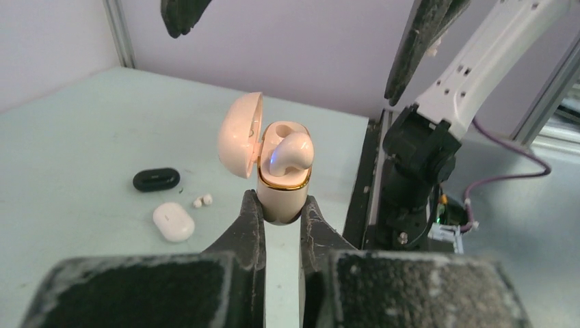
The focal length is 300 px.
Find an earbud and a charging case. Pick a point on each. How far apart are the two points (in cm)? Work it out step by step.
Earbud: pixel (293, 154), depth: about 11.0 cm
Charging case: pixel (280, 190), depth: about 11.2 cm
Difference across the image: about 1.5 cm
Depth difference = 11.2 - 11.0 = 0.2 cm
Straight-line distance = sqrt(difference across the image^2 + depth difference^2) = sqrt(1.5^2 + 0.2^2) = 1.5 cm
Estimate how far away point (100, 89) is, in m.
0.691
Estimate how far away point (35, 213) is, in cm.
39.6
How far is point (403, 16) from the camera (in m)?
0.584
